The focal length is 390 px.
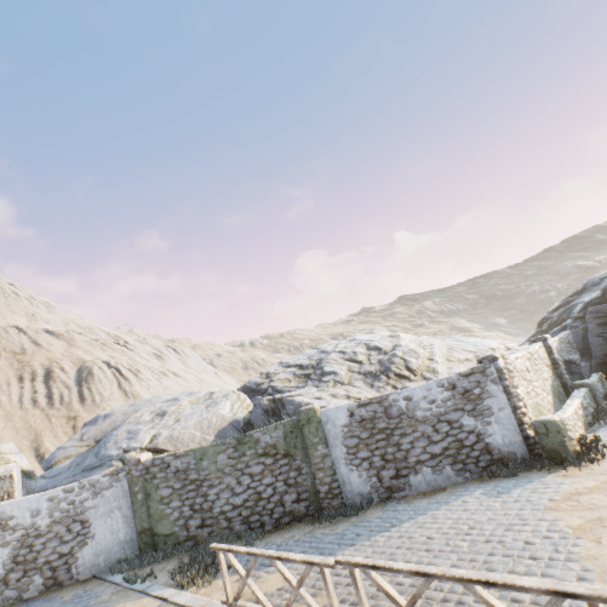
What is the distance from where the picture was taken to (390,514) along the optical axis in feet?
34.5

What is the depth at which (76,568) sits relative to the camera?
40.5 feet

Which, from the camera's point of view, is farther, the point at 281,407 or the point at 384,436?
the point at 281,407

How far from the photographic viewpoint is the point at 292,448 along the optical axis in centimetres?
1239

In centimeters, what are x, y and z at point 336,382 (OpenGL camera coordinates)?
(160, -399, -1942)

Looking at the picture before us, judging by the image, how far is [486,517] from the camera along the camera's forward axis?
28.5ft

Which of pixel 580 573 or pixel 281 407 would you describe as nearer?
pixel 580 573

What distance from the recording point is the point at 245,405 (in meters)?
18.2

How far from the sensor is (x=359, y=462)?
473 inches

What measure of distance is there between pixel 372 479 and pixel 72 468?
41.4ft

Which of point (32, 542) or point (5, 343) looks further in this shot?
point (5, 343)

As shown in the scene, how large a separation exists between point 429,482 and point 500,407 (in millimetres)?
3065

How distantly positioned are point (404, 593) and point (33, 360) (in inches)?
1963

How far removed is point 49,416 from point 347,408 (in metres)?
34.5

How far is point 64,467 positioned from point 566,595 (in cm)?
1857

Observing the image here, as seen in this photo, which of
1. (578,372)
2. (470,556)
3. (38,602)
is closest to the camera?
(470,556)

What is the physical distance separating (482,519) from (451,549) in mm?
1411

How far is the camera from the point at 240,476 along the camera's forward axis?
492 inches

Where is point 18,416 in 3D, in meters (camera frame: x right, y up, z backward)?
(-26.02, -10.39, -34.52)

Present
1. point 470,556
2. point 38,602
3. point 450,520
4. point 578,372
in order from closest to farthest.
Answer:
point 470,556 < point 450,520 < point 38,602 < point 578,372

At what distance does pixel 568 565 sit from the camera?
6.24m

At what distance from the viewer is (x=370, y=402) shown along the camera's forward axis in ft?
40.4

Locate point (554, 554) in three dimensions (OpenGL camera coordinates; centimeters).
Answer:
(418, -421, -664)
